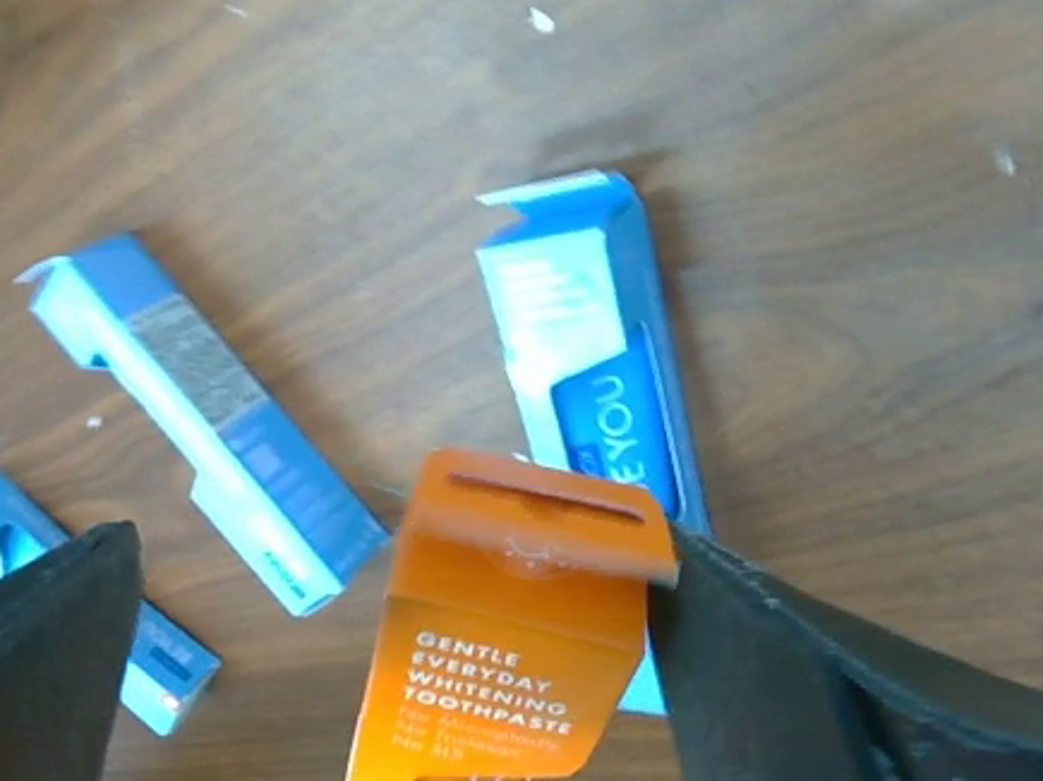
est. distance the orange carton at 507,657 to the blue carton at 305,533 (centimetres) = 22.2
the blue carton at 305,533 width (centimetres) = 4.0
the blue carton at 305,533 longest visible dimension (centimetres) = 15.7
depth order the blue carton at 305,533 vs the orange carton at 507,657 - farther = blue carton
